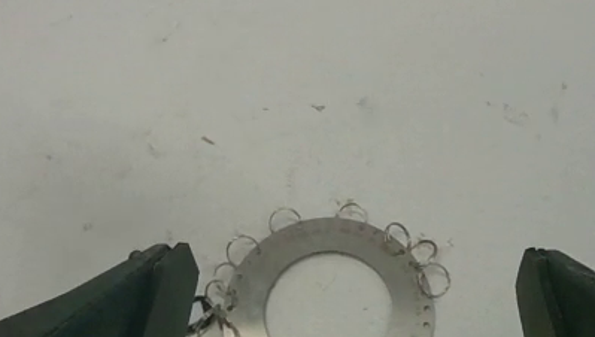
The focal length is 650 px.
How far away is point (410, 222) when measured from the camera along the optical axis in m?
0.47

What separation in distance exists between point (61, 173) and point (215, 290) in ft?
0.53

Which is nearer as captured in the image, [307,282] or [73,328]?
[73,328]

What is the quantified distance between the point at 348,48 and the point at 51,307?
491mm

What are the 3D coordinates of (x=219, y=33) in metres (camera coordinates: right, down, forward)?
(-0.068, -0.121, 0.595)

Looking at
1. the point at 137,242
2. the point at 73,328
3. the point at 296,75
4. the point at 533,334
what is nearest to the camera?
the point at 73,328

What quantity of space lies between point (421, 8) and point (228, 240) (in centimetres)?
28.7

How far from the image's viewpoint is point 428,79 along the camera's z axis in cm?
54.5

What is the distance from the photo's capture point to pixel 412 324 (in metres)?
0.42

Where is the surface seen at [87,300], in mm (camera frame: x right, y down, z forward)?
(-33, 21, 108)

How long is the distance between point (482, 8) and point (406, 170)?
0.652 ft

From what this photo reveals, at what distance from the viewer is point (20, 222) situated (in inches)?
19.59

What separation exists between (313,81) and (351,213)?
0.440ft

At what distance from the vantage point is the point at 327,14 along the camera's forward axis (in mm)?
600

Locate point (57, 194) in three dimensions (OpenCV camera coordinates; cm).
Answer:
(-17.9, 2.0, 50.9)

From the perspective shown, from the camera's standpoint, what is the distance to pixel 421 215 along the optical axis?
471 mm

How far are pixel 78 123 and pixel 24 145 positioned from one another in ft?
0.14

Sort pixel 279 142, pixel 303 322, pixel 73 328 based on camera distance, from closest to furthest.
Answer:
pixel 73 328
pixel 303 322
pixel 279 142

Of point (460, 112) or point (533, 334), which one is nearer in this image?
point (533, 334)

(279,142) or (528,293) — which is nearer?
(528,293)

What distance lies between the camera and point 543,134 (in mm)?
503

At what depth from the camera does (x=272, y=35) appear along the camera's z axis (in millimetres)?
590

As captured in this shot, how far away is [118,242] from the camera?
48.0 centimetres
